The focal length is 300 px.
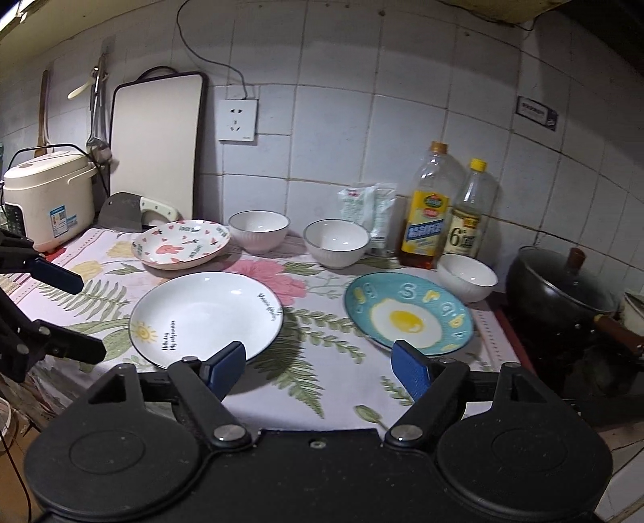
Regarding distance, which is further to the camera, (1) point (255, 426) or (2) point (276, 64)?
(2) point (276, 64)

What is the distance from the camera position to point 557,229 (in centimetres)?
56.0

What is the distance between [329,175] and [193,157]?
29.4 centimetres

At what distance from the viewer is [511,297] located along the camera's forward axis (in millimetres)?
488

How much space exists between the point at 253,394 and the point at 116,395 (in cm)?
24.5

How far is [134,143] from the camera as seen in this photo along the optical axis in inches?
21.97

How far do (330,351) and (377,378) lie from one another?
0.070m

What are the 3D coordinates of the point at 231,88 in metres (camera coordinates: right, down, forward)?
(-0.179, -0.399, 0.517)

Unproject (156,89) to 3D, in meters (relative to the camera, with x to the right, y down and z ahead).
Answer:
(-0.361, -0.426, 0.504)

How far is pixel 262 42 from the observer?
0.461 m

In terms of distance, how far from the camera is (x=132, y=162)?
0.577 meters

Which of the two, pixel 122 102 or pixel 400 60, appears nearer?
pixel 400 60

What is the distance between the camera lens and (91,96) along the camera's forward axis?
0.496 meters

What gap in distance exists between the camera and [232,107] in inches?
21.03

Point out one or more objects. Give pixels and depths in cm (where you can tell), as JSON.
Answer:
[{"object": "white plate", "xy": [205, 318], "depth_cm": 38.8}, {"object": "rabbit-pattern plate", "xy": [182, 248], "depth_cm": 55.1}, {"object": "rice cooker", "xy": [44, 197]}, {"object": "black pot", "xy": [564, 290], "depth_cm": 37.6}, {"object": "blue fried-egg plate", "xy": [407, 314], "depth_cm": 44.8}, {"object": "flowered cloth", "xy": [322, 378], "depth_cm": 33.3}]

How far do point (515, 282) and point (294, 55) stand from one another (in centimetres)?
61.4

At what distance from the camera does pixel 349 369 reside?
0.350 m

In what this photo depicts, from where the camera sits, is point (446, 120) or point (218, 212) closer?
point (446, 120)
